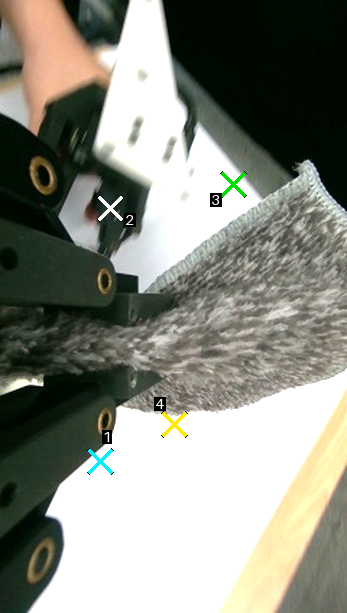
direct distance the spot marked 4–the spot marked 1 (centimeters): 7.3
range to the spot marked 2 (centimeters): 22.0
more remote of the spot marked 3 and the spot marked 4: spot marked 3
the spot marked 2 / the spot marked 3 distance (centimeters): 23.6
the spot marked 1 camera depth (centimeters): 26.6
